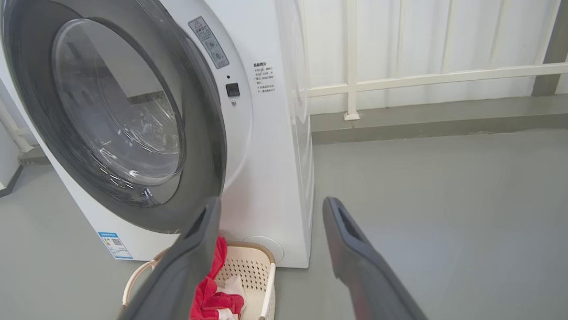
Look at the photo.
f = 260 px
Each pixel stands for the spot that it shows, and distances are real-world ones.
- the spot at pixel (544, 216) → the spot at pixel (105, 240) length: 112.5 centimetres
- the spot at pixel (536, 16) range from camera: 93.0 centimetres
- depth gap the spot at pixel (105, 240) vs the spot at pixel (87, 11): 30.9 centimetres
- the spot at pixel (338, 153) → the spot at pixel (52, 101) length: 92.0 centimetres
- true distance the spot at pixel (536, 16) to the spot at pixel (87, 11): 135.3 centimetres
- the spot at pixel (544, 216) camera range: 65.8 centimetres
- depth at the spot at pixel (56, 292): 61.7 centimetres
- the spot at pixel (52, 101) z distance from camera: 43.8 centimetres
